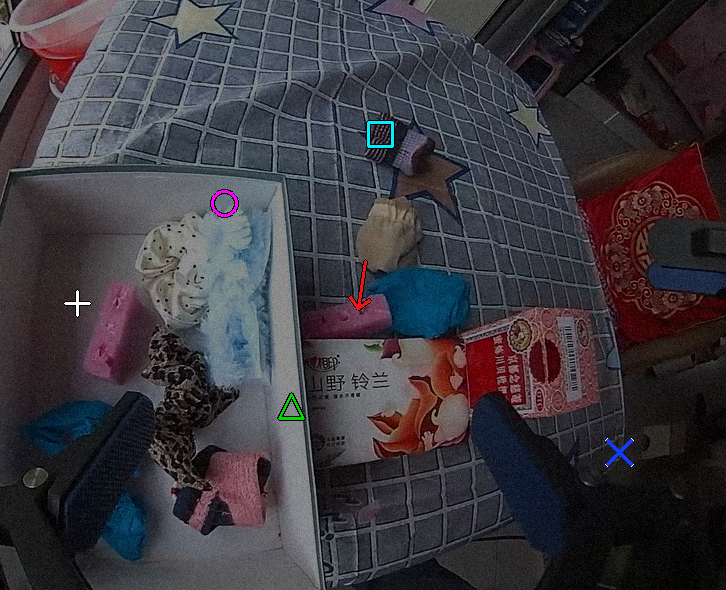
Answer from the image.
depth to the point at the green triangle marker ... 23.1cm
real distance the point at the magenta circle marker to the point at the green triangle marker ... 15.8cm
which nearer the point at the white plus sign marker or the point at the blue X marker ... the point at the white plus sign marker
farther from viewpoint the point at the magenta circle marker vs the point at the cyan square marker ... the point at the cyan square marker
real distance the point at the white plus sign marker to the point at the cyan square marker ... 34.9cm
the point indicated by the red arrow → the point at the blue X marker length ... 53.1cm
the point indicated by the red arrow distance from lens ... 29.5cm
